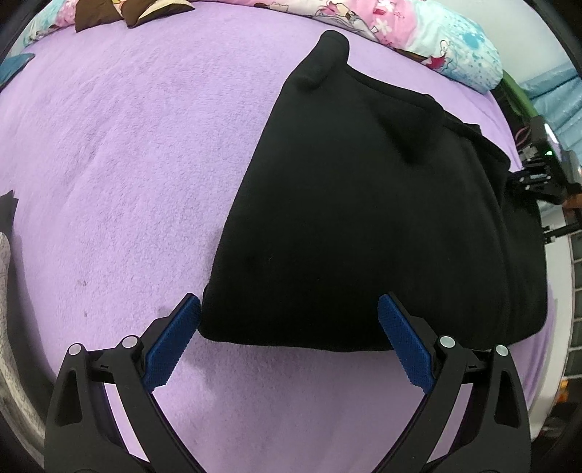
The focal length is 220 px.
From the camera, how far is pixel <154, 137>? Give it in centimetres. 18.3 cm
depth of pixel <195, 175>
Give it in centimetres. 18.3 cm
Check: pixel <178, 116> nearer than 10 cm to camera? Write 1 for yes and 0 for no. 0
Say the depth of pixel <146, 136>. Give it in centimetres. 18.1 cm
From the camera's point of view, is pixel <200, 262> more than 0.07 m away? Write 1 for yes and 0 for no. 1
